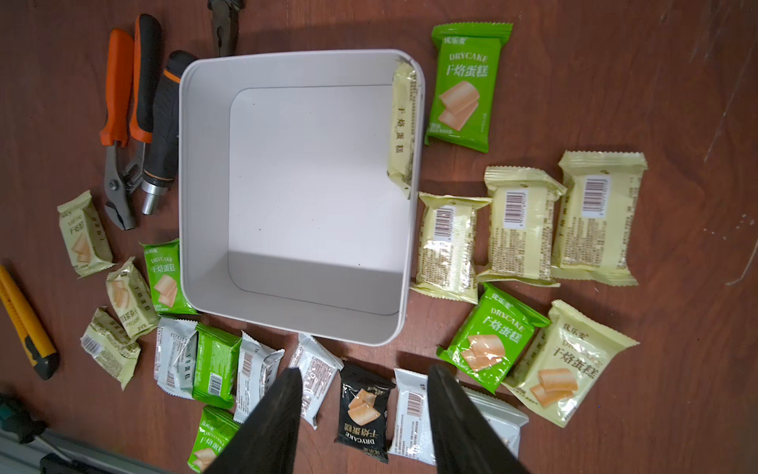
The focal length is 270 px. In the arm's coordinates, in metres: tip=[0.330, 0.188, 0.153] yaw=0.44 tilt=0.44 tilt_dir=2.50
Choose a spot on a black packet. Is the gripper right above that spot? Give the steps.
Black packet: pixel (363, 410)
Spot straight below the gripper: (398, 303)
Gap right in the picture ≈ -0.033 m
Gap up in the picture ≈ -0.105 m
Picture right, in the arm's axes = (cos(yaw), sin(yaw)) = (cos(0.44), sin(0.44)) = (0.905, 0.426)
Picture up, in the arm's axes = (-sin(yaw), cos(yaw)) = (-0.426, 0.905)
Move = gap right * picture right + gap up * picture up = -0.033 * (0.905, 0.426) + (-0.105) * (-0.426, 0.905) = (0.015, -0.109) m
New position = tip + move = (0.330, 0.188) + (0.015, -0.109) = (0.345, 0.079) m
Length of the move = sqrt(0.015^2 + (-0.109)^2) = 0.110 m
Lined up (within 0.02 m)? 0.110 >= 0.02, so no
